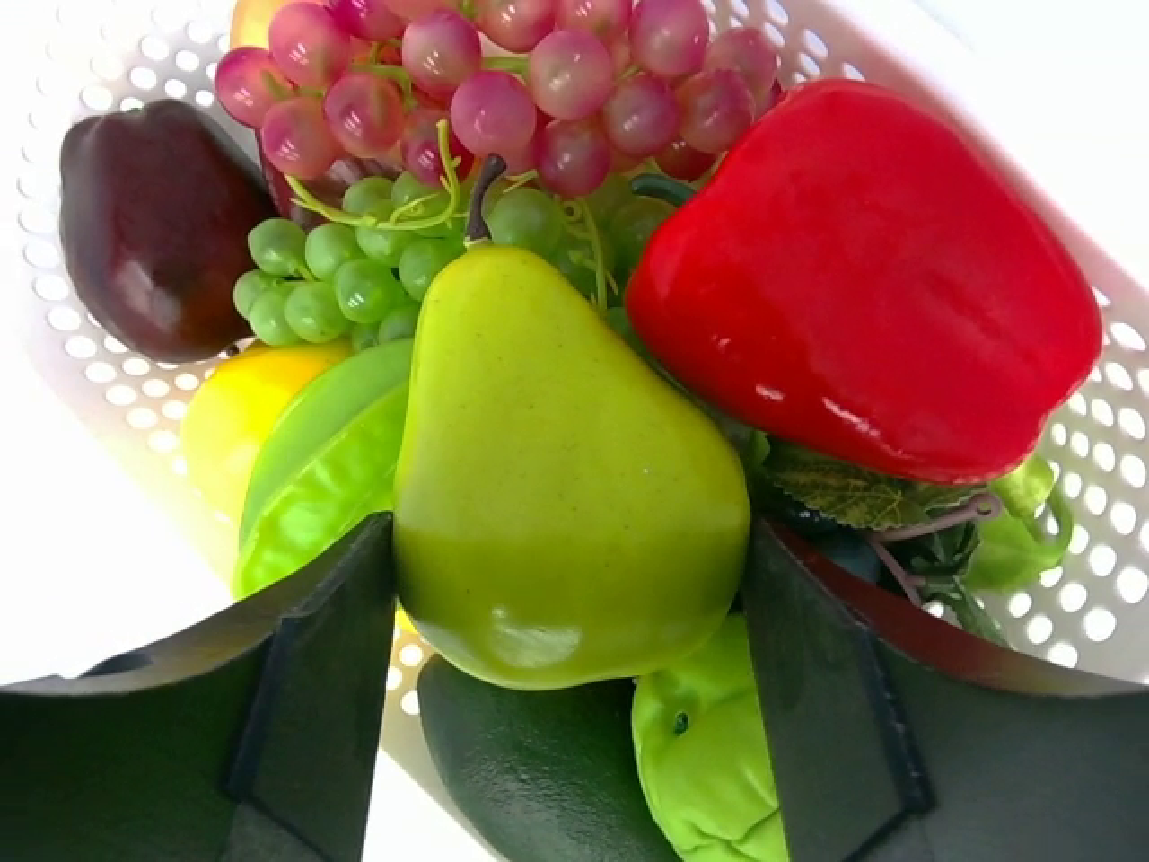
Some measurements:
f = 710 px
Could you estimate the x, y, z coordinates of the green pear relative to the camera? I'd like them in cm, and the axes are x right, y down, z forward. (-0.4, 0.2, 13.0)
